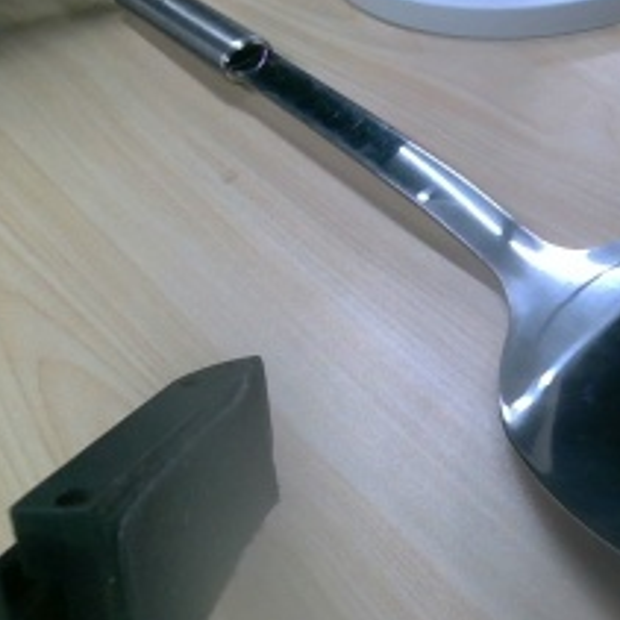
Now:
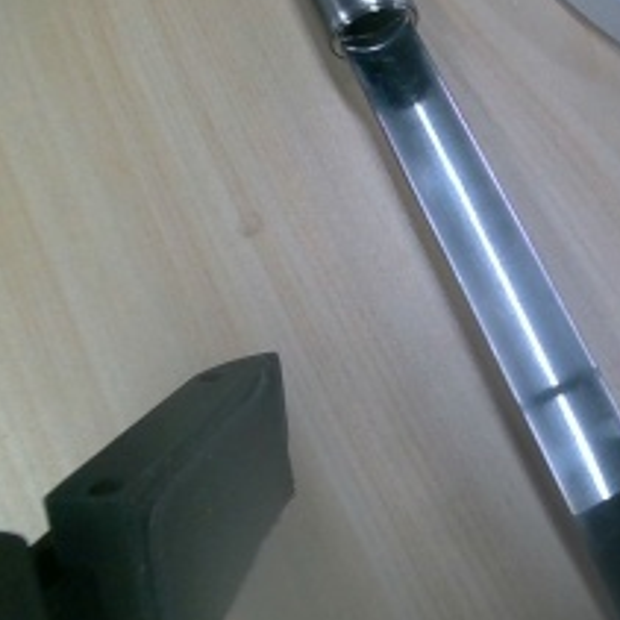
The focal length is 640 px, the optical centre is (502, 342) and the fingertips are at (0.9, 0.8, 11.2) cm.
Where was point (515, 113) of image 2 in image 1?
[377, 81]
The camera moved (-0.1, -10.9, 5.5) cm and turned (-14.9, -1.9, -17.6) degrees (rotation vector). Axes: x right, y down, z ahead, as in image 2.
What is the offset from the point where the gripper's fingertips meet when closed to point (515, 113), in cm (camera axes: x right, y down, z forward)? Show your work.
Match in image 1: (377, 81)
Lens distortion: small
Corrected for the turn = (377, 81) rotated by (14.9, 1.9, 17.6) degrees = (506, -166)
Shift in y = -166 - 113 = -279 px
Pixels from centre = -166 - 342 = -508 px
Depth = (focal length * move down - pixels from centre * move ahead) / shift = (640 * (-10.9) - (-508) * 5.5) / (-279) = (-6976 - (-2794)) / (-279) = -4182 / (-279) = 15.0 cm
Right of the camera = (x - centre x) * depth / focal length = (515 - 502) * 15.0 / 640 = 0.3 cm
Down from the camera = (y - centre y) * depth / focal length = (113 - 342) * 15.0 / 640 = -5.4 cm
Offset = (right, down, depth) - fingertips = (0.3, -5.4, 15.0) - (0.9, 0.8, 11.2) = (-0.6, -6.2, 3.8) cm
Between the fingers? no
